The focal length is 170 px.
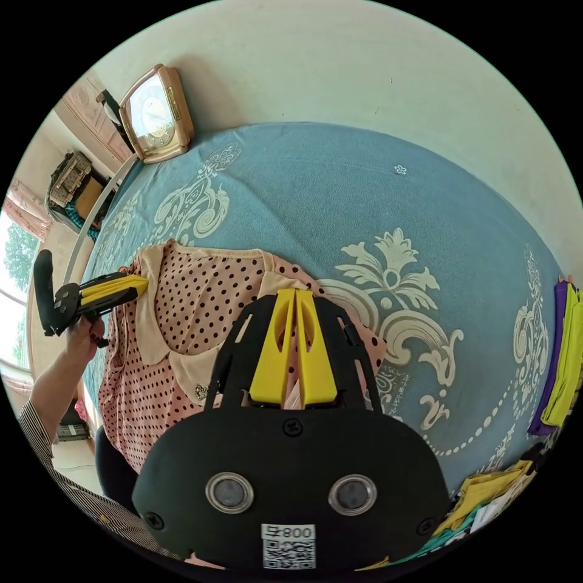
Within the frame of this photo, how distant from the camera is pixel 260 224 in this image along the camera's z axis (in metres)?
0.189

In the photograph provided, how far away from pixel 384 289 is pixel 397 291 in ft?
0.047

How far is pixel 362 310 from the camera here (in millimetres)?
149

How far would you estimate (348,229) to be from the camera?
167 mm

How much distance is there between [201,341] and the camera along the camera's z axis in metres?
0.170

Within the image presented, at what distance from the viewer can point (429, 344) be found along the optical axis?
129 millimetres

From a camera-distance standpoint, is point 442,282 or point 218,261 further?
point 218,261

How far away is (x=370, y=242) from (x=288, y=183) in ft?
0.434

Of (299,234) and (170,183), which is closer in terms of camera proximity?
(299,234)

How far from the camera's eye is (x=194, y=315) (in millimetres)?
177

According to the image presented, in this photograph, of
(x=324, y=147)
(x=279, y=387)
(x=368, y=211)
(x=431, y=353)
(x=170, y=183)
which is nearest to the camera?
(x=279, y=387)

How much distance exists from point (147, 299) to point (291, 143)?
33.9 cm

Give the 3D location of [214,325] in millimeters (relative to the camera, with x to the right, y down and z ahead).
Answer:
(-88, 32, 172)

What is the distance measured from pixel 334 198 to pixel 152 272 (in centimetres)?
26.8

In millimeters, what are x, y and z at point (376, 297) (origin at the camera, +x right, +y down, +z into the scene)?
(78, 1, 149)

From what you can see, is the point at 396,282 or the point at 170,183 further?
the point at 170,183

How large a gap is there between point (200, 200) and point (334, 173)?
0.688ft

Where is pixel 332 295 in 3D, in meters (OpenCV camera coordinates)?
(0.036, 0.000, 0.157)

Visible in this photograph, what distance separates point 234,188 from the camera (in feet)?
0.703

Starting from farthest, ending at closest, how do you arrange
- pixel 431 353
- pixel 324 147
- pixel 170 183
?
pixel 170 183 > pixel 324 147 > pixel 431 353

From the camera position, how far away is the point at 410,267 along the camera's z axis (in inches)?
5.81

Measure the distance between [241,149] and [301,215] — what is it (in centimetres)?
22.1

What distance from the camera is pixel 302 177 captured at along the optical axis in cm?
19.5
